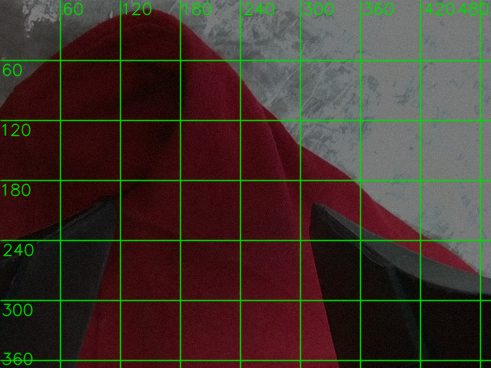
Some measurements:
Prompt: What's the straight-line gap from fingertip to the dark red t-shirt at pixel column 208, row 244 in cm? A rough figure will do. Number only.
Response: 2

